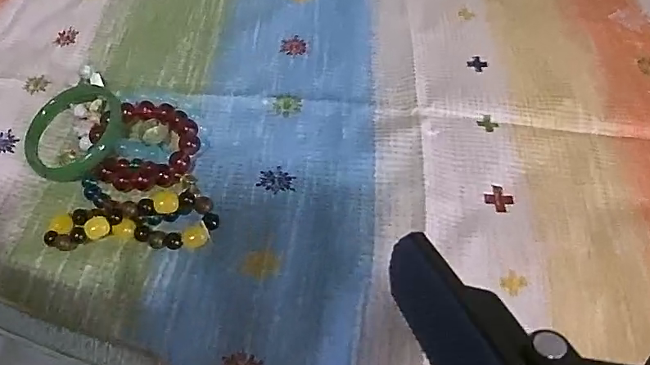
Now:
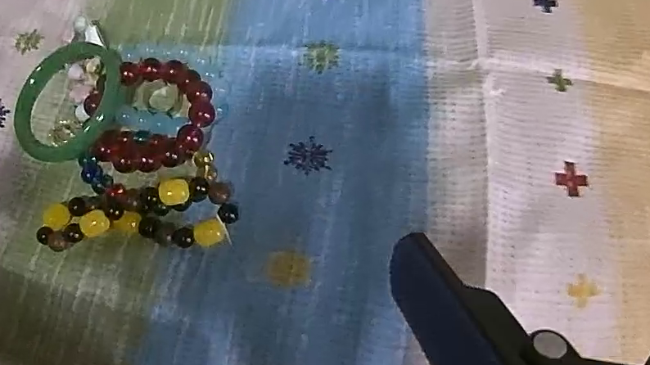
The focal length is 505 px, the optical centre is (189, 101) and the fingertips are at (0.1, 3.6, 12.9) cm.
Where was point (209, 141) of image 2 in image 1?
[194, 168]
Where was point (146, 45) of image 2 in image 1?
[141, 92]
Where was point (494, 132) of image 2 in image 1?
[430, 162]
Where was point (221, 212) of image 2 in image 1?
[205, 219]
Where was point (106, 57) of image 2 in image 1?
[108, 99]
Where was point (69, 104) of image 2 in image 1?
[74, 136]
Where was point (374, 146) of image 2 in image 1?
[330, 172]
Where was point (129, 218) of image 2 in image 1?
[126, 225]
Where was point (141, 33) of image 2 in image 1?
[136, 84]
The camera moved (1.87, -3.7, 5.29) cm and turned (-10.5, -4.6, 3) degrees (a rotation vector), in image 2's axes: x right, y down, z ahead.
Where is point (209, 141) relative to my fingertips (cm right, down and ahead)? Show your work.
In image 1: (194, 168)
Lens distortion: small
With the camera's turn undone = (194, 168) rotated by (10.5, 4.6, -3) degrees = (236, 74)
Disparity in y = 74 - 141 = -67 px
Pixels from centre = 74 - 101 = -27 px
Depth = (focal length · move down - pixels from centre · move ahead) / disparity = (505 · (-3.7) - (-27) · 5.29) / (-67) = (-1868.5 - (-142.83)) / (-67) = -1725.67 / (-67) = 25.8 cm
Right of the camera = (x - centre x) · depth / focal length = (209 - 189) · 25.8 / 505 = 1.0 cm
Down from the camera = (y - centre y) · depth / focal length = (141 - 101) · 25.8 / 505 = 2.0 cm
Offset = (right, down, depth) - fingertips = (1.0, 2.0, 25.8) - (0.1, 3.6, 12.9) = (0.9, -1.6, 12.9) cm
Between the fingers? no
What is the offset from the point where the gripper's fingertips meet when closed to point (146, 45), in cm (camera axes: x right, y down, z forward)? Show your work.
In image 1: (141, 92)
Lens distortion: small
With the camera's turn undone = (141, 92) rotated by (10.5, 4.6, -3) degrees = (178, 0)
Disparity in y = 0 - 45 = -45 px
Pixels from centre = 0 - 101 = -101 px
Depth = (focal length · move down - pixels from centre · move ahead) / disparity = (505 · (-3.7) - (-101) · 5.29) / (-45) = (-1868.5 - (-534.29)) / (-45) = -1334.21 / (-45) = 29.6 cm
Right of the camera = (x - centre x) · depth / focal length = (146 - 189) · 29.6 / 505 = -2.5 cm
Down from the camera = (y - centre y) · depth / focal length = (45 - 101) · 29.6 / 505 = -3.3 cm
Offset = (right, down, depth) - fingertips = (-2.5, -3.3, 29.6) - (0.1, 3.6, 12.9) = (-2.6, -6.9, 16.7) cm
Between the fingers? no
